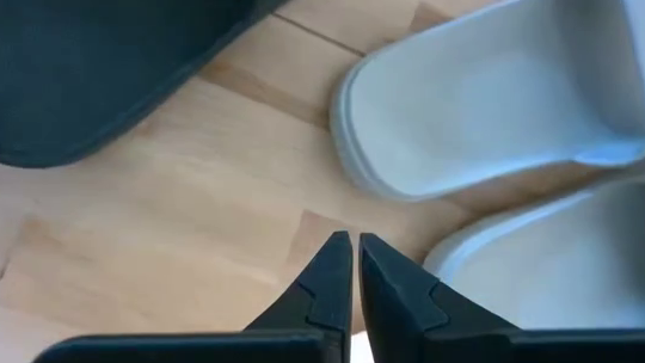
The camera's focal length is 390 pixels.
Operator: Where in the image can you see any grey-white slides?
Robot: (x=508, y=100)
